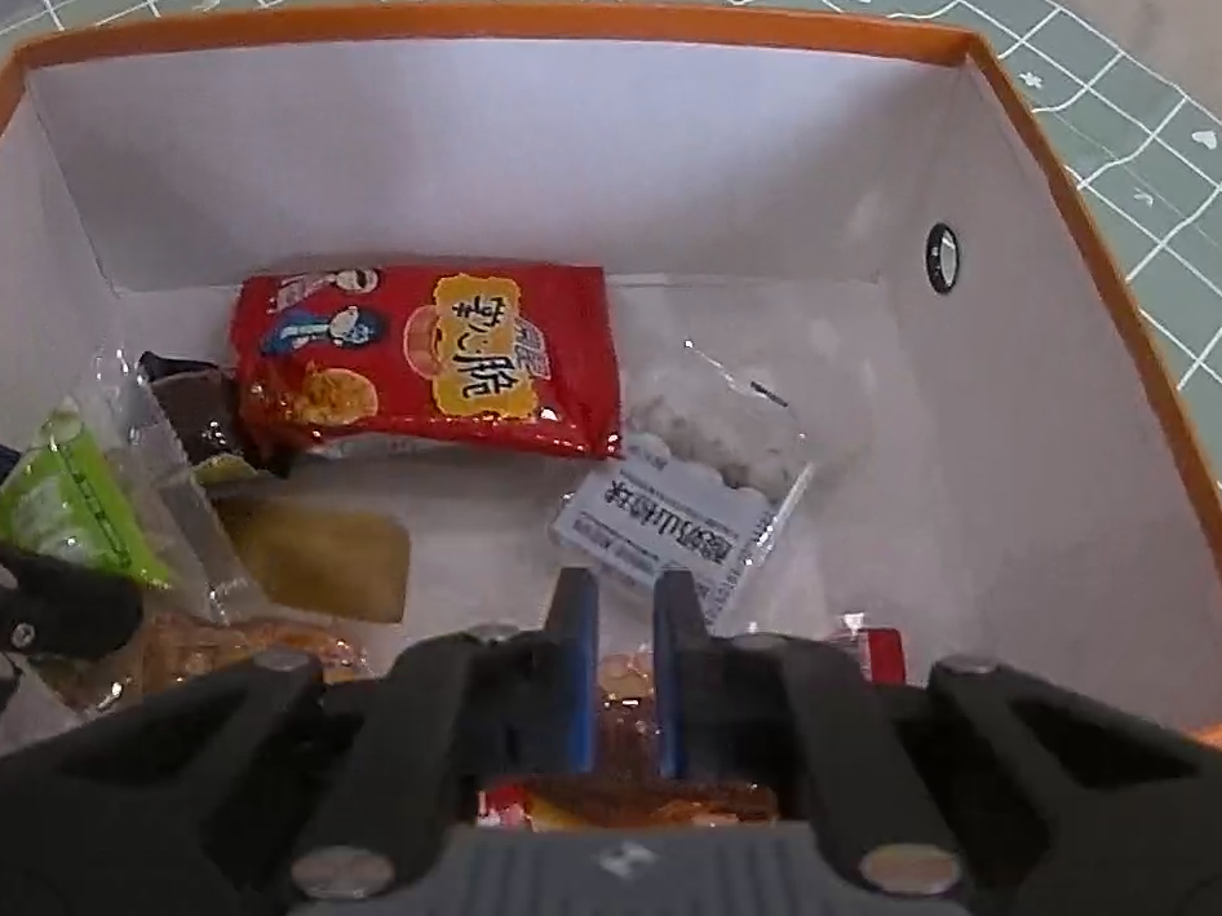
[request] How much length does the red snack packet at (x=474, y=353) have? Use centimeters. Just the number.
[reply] 11.7
